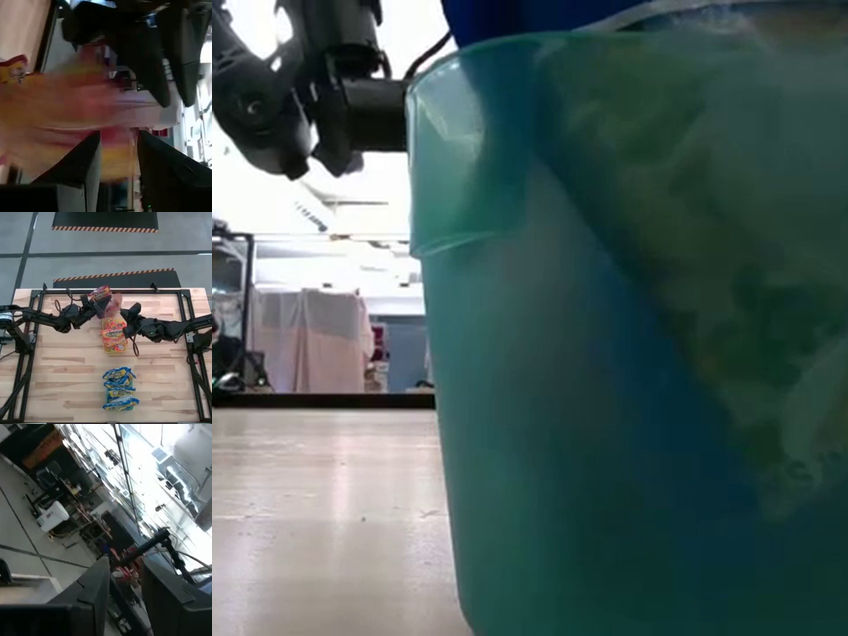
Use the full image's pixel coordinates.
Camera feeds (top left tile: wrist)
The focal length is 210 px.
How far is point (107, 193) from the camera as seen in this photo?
2472mm

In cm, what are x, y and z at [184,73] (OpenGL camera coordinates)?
(5.5, 2.3, -14.8)

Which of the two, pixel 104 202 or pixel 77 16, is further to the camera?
pixel 104 202

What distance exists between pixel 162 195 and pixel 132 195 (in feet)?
9.088

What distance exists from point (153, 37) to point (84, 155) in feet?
0.432

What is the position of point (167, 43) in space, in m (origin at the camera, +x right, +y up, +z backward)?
(0.042, 0.043, -0.145)

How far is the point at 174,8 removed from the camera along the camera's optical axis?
135mm

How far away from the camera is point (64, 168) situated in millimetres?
67

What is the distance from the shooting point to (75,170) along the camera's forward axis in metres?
0.066

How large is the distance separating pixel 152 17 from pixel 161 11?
0.087 ft

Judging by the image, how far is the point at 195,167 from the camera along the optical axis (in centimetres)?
7.0

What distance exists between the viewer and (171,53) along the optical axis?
5.73 inches

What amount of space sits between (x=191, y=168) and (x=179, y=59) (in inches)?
3.72

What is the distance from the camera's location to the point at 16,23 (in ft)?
1.352

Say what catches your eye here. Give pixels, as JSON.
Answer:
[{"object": "packet", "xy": [60, 101]}]

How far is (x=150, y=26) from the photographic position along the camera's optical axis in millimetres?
175

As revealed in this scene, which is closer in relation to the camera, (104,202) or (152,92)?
(152,92)

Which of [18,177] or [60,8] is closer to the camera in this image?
[18,177]
